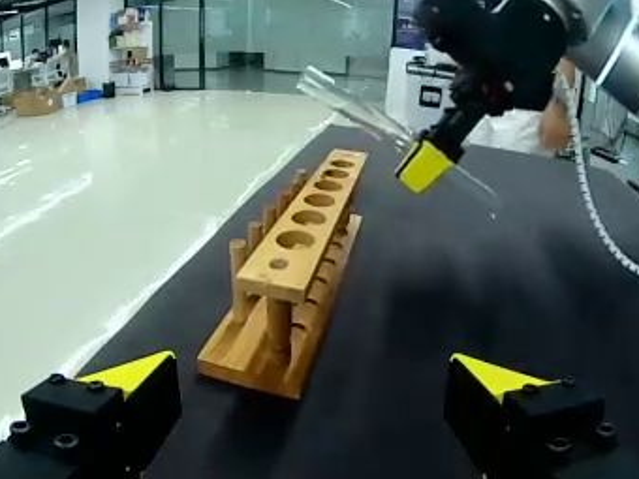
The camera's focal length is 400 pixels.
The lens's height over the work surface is 198mm.
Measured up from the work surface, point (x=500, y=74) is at 190mm.
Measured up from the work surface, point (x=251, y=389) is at 0mm.
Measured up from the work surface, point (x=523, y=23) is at 236mm.
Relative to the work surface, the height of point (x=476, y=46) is 209mm.
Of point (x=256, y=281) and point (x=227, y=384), point (x=256, y=281) is higher.
